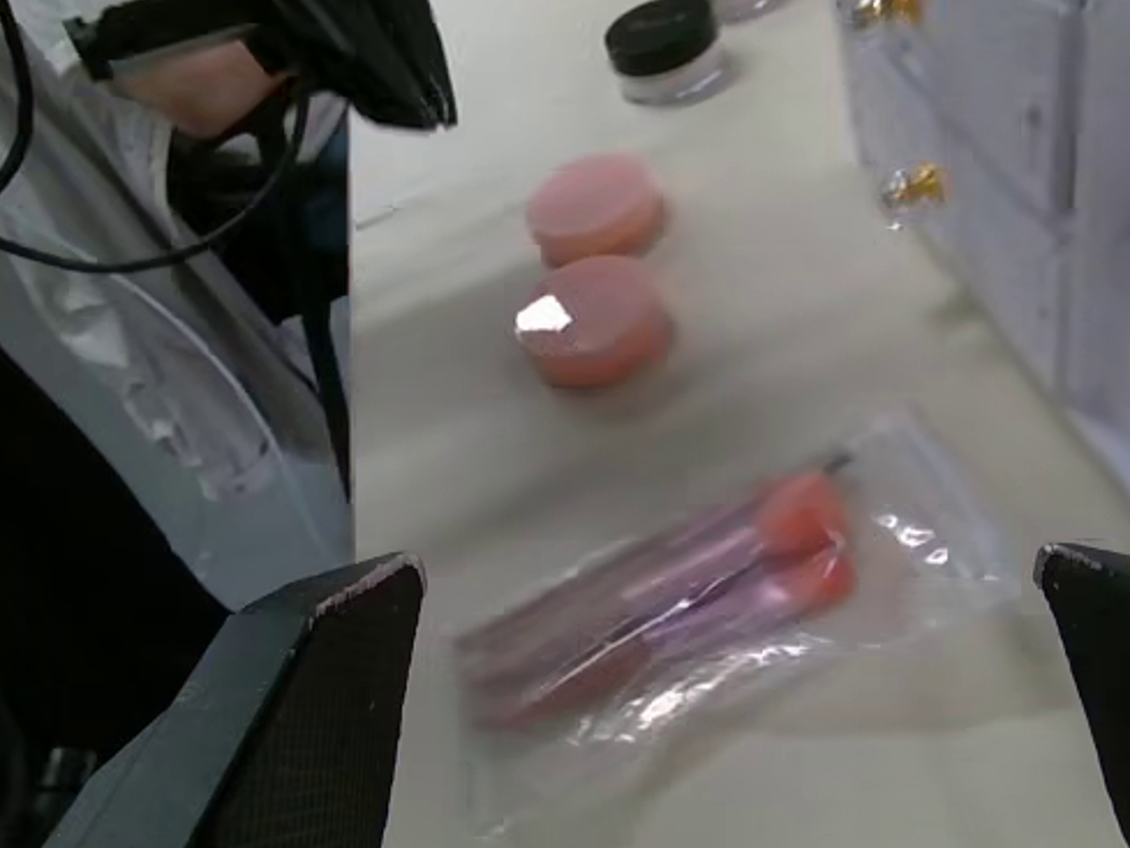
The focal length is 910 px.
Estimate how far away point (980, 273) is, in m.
0.265
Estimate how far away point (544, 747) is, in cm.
23.7
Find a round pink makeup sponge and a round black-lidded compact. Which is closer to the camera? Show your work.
Round pink makeup sponge: pixel (597, 204), depth ≈ 37.0 cm
Round black-lidded compact: pixel (664, 51), depth ≈ 41.3 cm
Compare the depths: 37.0 < 41.3
Answer: round pink makeup sponge
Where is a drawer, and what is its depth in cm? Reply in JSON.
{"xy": [1004, 250], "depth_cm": 24.0}
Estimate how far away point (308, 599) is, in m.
0.079
